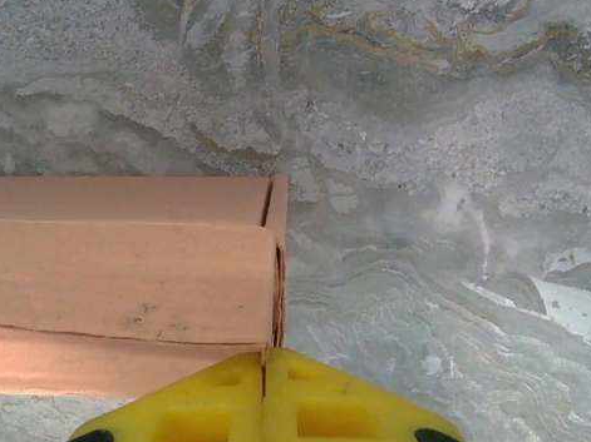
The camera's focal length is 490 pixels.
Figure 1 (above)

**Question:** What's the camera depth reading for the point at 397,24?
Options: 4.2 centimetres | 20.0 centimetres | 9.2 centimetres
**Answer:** 20.0 centimetres

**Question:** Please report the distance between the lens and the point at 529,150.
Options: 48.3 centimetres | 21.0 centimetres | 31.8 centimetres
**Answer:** 21.0 centimetres

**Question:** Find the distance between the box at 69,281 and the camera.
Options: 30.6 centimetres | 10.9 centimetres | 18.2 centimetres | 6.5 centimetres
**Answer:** 10.9 centimetres

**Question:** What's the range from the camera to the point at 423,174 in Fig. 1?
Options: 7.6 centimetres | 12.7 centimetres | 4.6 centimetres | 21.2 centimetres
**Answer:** 21.2 centimetres

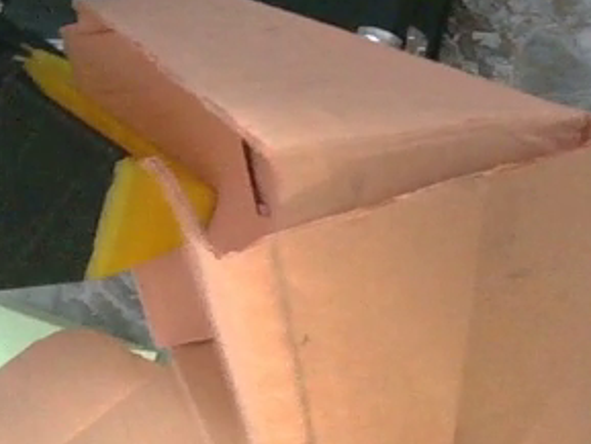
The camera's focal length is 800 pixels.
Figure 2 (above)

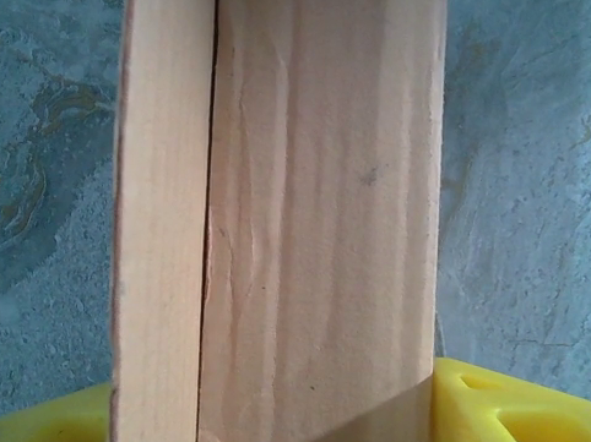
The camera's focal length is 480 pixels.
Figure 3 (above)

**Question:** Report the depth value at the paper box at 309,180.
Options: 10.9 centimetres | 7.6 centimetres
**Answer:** 7.6 centimetres

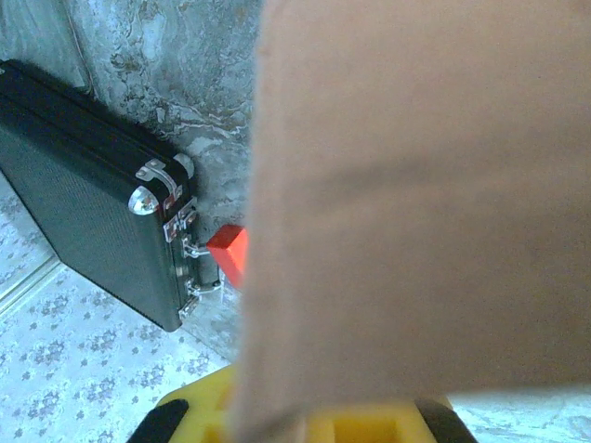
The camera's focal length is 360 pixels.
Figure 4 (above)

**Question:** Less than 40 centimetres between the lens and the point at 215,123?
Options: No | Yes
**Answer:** Yes

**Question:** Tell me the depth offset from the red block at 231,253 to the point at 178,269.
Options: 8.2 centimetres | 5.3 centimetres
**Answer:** 5.3 centimetres

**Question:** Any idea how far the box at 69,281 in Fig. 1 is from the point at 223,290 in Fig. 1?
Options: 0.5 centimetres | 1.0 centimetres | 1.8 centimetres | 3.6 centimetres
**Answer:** 3.6 centimetres

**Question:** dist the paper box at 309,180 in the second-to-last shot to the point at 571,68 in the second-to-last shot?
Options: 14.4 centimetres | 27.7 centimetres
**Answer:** 14.4 centimetres

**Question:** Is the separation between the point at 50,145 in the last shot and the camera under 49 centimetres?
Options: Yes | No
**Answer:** Yes

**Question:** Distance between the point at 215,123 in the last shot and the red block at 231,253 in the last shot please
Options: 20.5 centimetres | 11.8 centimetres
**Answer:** 11.8 centimetres

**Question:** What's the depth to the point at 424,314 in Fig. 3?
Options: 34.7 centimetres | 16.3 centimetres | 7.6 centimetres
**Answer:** 7.6 centimetres

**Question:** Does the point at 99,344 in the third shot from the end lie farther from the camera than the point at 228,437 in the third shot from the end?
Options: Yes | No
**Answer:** Yes

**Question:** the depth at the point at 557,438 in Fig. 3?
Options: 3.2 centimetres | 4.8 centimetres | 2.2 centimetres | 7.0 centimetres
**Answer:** 7.0 centimetres

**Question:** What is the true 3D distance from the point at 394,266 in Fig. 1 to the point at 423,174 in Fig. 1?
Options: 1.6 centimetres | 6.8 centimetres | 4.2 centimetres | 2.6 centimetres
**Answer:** 4.2 centimetres

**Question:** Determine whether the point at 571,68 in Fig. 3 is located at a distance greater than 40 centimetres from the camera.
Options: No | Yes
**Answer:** No

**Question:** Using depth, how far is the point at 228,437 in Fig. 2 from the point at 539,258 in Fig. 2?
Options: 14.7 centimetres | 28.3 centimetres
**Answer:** 14.7 centimetres

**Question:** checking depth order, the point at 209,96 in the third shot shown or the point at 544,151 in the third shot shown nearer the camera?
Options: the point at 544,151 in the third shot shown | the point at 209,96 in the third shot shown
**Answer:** the point at 209,96 in the third shot shown

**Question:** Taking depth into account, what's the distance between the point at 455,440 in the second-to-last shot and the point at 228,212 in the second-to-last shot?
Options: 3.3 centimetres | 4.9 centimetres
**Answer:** 4.9 centimetres

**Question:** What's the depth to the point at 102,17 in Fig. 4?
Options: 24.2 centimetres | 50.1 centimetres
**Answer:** 24.2 centimetres

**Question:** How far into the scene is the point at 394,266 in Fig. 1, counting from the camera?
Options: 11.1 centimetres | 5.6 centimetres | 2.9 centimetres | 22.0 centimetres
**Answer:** 22.0 centimetres

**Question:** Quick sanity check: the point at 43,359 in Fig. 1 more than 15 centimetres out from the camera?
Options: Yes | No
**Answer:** No

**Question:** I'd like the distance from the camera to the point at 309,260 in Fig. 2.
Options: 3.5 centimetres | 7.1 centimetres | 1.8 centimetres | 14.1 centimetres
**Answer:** 7.1 centimetres

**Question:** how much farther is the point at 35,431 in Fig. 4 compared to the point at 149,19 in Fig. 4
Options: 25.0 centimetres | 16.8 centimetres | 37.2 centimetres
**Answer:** 37.2 centimetres

